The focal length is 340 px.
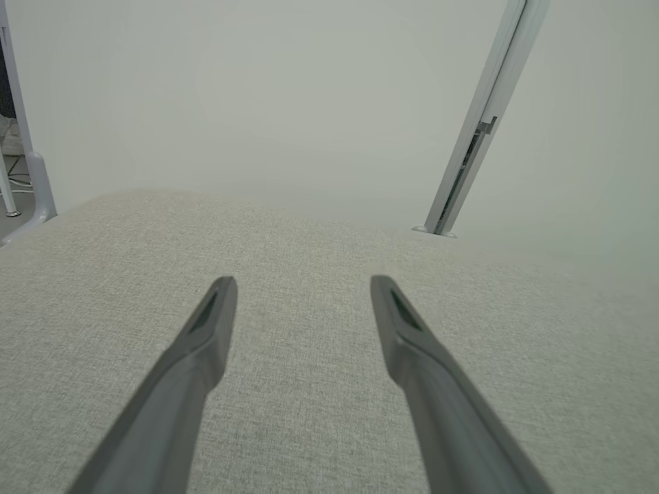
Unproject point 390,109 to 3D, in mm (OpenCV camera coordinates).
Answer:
(124, -284, 713)

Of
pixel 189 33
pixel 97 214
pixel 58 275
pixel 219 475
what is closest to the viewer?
pixel 219 475

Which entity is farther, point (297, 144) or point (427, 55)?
point (297, 144)

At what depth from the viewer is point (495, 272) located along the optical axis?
0.39 meters

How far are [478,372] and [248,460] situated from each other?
16.9 centimetres

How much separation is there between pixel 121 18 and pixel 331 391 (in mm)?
819

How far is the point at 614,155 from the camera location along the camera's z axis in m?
0.73

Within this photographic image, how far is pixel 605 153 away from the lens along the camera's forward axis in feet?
2.39

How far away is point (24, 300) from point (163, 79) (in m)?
0.63

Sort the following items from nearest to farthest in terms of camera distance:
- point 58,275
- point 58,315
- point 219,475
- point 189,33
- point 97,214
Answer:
point 219,475
point 58,315
point 58,275
point 97,214
point 189,33

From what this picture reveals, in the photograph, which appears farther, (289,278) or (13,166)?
(13,166)

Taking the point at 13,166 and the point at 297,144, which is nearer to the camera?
the point at 297,144

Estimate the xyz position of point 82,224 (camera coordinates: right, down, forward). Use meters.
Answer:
(-0.264, -0.024, 0.343)

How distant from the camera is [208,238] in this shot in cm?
34.5

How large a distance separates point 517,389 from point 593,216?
2.469 ft

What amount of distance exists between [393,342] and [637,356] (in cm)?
34.3

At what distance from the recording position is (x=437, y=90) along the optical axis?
27.30 inches

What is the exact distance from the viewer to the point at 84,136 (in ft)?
2.52

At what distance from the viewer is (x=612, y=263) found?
2.764ft

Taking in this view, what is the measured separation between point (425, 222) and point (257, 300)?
2.098 ft

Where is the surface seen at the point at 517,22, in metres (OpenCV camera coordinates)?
(0.346, -0.414, 0.637)

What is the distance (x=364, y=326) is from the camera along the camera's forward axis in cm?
26.5

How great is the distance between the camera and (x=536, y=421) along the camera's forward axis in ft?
0.71
